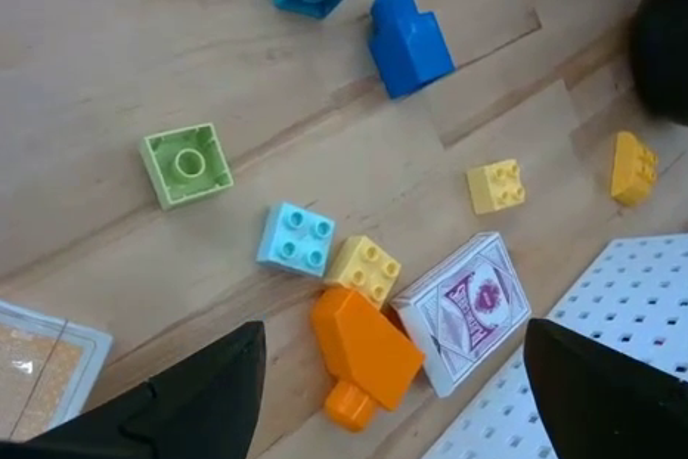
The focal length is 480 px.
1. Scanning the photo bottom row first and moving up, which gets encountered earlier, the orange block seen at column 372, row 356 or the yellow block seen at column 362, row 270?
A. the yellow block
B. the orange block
B
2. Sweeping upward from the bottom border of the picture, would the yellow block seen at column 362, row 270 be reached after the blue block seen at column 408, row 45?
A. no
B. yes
A
